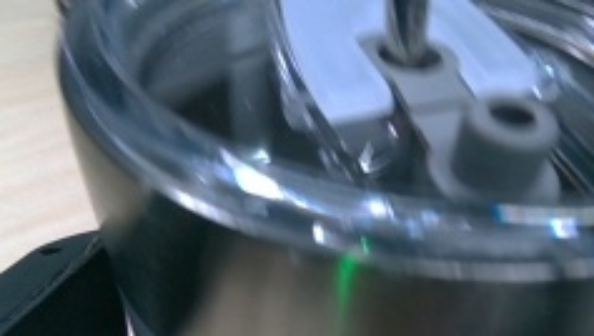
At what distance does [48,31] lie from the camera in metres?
0.432

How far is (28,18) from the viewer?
0.446 m

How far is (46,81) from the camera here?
14.64 inches

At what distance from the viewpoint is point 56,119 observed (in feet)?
1.109

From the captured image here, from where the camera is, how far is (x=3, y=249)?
25.5cm

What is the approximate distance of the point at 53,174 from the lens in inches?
11.71

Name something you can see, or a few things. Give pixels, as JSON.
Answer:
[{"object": "tumbler", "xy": [374, 334]}]

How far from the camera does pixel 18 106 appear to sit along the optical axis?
348mm
